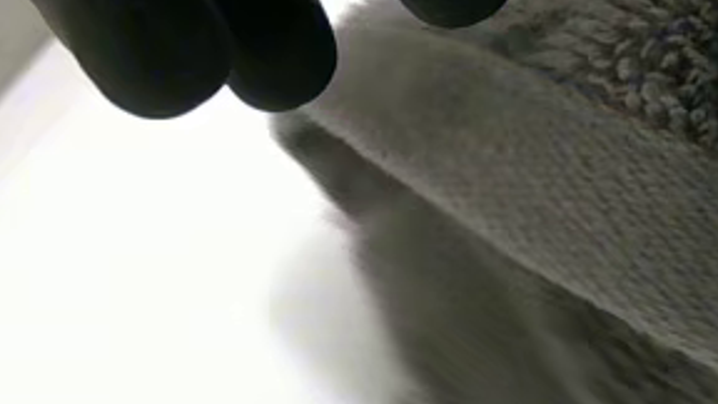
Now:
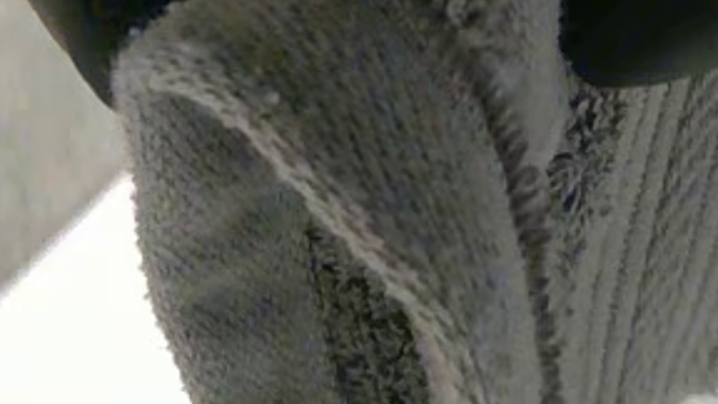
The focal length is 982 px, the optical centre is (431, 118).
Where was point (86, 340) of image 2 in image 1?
out of view
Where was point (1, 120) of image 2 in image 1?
out of view
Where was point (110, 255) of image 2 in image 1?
out of view
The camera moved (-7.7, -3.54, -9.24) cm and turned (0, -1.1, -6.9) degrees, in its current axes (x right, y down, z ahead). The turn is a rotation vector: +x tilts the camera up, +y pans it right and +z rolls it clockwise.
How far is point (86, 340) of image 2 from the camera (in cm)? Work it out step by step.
Same point in image 1: out of view, so can't triangulate
Depth ≈ 51.4 cm
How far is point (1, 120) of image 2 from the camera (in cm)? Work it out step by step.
Same point in image 1: out of view, so can't triangulate
Depth ≈ 61.9 cm
